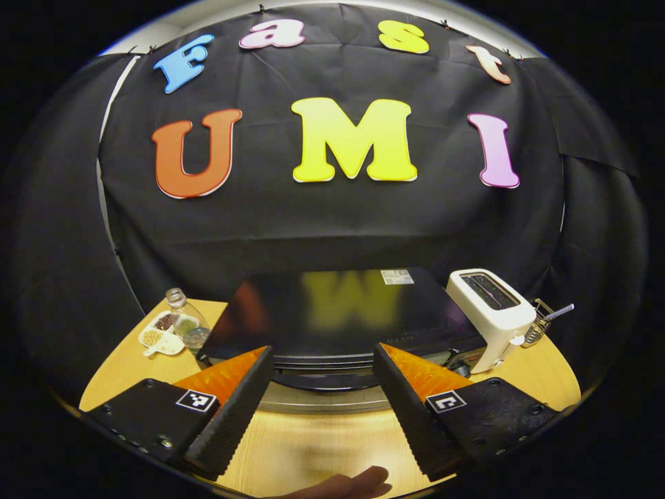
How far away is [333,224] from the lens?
58.7 centimetres

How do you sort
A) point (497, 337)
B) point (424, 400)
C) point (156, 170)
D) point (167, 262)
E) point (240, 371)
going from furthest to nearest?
point (167, 262) → point (156, 170) → point (497, 337) → point (240, 371) → point (424, 400)

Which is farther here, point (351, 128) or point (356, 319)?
point (351, 128)

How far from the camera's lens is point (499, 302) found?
0.907 feet

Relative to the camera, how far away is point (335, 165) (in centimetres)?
54.0

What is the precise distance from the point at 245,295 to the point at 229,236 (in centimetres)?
35.7

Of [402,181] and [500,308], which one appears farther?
[402,181]

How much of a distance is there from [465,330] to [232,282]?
2.075ft

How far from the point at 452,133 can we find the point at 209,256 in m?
0.834

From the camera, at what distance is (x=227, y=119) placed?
18.47 inches

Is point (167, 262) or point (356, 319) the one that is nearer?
point (356, 319)

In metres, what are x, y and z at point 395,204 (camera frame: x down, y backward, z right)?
(-0.136, -0.566, 0.170)

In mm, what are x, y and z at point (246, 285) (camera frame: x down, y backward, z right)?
(63, -324, -135)

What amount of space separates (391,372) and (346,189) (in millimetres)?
522

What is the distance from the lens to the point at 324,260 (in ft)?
2.025

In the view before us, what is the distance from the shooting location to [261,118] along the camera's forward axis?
1.577ft

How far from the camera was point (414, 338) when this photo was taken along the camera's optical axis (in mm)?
198

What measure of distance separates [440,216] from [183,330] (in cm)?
66.3

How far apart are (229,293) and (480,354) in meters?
0.682

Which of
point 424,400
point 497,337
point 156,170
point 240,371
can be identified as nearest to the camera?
point 424,400

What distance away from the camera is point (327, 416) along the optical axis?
24.7 centimetres

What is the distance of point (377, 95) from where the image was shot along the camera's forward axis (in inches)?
18.36

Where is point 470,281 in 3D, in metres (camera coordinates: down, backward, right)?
(0.067, -0.355, 0.261)
